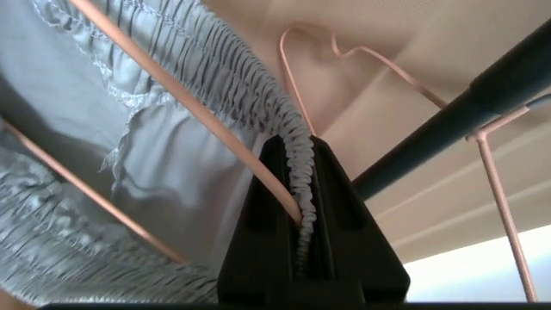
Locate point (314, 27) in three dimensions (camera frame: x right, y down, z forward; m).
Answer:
(0.044, -0.134, 0.291)

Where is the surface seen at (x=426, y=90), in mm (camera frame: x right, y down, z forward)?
(202, -84, 365)

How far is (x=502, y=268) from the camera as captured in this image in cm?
84.1

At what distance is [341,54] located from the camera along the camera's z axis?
0.322m

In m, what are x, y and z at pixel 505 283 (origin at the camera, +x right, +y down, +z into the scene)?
(0.699, 0.385, 0.828)

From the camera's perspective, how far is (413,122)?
448mm

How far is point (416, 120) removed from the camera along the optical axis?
0.444 meters

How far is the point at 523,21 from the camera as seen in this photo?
11.99 inches

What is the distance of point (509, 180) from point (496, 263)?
446 millimetres

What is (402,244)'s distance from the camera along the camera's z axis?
0.937m

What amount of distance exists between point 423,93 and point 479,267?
81.2 cm

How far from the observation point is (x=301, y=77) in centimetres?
35.1

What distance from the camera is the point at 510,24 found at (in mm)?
304

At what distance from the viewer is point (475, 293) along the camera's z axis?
87.2 cm
